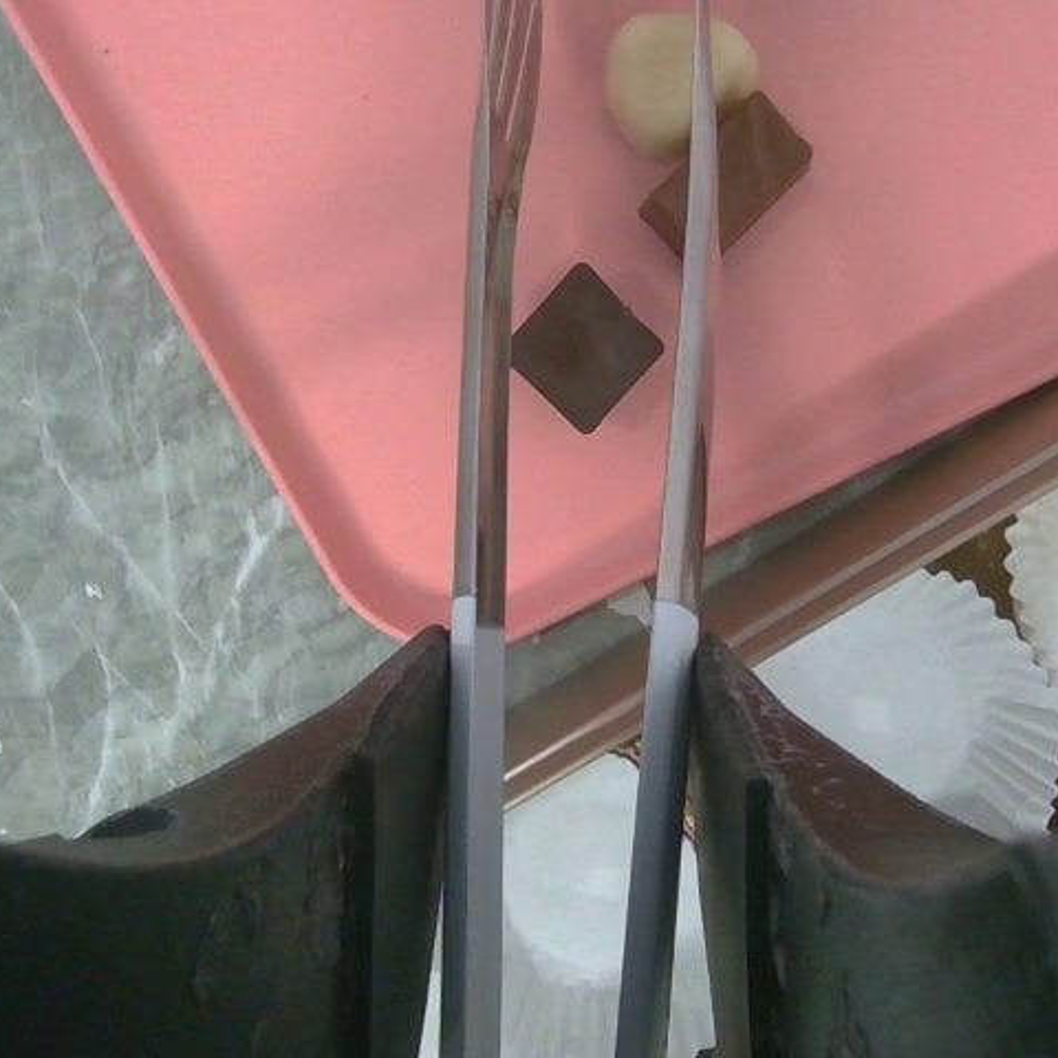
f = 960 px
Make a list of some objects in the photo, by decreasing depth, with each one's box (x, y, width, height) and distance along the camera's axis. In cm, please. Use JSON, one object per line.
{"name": "white paper cup liner", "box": [421, 756, 293, 302], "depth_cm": 24.8}
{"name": "brown chocolate square", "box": [511, 262, 152, 172], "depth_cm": 20.8}
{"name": "brown chocolate square", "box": [639, 93, 174, 163], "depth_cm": 20.5}
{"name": "round cream candy", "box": [604, 13, 154, 148], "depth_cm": 19.8}

